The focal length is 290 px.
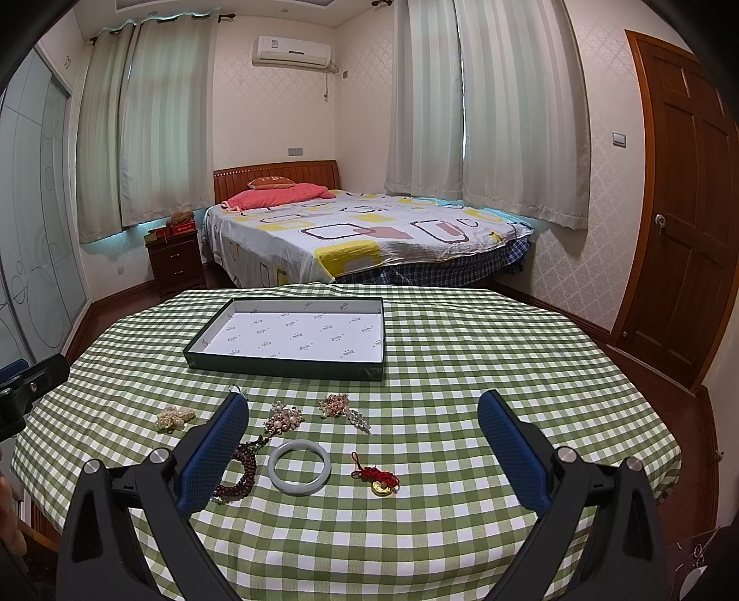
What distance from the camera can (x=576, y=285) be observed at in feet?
4.443

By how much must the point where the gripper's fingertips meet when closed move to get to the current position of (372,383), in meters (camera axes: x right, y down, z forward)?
(0.015, 0.058, 0.266)

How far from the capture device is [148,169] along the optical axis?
5.386 feet

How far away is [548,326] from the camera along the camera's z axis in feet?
1.716

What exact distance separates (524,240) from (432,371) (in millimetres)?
1409

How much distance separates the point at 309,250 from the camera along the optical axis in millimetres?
773

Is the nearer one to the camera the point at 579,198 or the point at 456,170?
the point at 579,198

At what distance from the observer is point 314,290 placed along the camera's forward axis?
2.291 feet

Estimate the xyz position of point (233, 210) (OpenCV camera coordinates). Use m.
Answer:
(-1.011, -0.847, 1.979)

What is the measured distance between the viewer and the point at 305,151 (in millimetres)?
2623

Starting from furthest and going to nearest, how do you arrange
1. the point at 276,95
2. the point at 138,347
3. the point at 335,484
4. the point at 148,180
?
the point at 276,95, the point at 148,180, the point at 138,347, the point at 335,484

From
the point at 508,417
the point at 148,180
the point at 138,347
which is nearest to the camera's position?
the point at 508,417

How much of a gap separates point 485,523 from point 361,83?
318.0 cm

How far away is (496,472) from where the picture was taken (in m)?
0.251

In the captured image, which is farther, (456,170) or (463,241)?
(456,170)

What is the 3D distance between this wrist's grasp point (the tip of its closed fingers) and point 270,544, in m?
0.197

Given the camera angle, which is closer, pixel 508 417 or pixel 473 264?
pixel 508 417

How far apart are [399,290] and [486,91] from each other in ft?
5.396

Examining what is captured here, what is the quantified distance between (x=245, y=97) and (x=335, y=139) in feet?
3.759

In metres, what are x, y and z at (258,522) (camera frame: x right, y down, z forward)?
(-0.099, 0.198, 0.207)

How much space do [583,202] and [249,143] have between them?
2784 millimetres

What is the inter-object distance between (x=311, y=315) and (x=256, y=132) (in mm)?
2618

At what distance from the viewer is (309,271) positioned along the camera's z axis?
77.1cm

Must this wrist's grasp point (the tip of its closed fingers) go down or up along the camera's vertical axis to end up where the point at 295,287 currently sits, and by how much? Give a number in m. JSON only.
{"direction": "up", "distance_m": 0.112}

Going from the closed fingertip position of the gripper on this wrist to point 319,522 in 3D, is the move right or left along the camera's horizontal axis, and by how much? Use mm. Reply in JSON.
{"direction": "left", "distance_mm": 40}

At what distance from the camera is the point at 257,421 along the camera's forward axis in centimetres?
32.9

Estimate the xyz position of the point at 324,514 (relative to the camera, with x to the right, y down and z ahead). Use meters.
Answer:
(-0.035, 0.190, 0.222)
